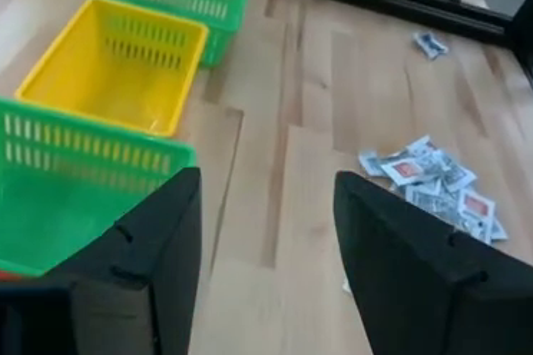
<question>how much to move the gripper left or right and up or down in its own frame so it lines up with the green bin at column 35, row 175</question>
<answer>left: 15.4 cm, down: 10.5 cm</answer>
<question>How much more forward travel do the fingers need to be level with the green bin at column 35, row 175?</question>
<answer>20.3 cm</answer>
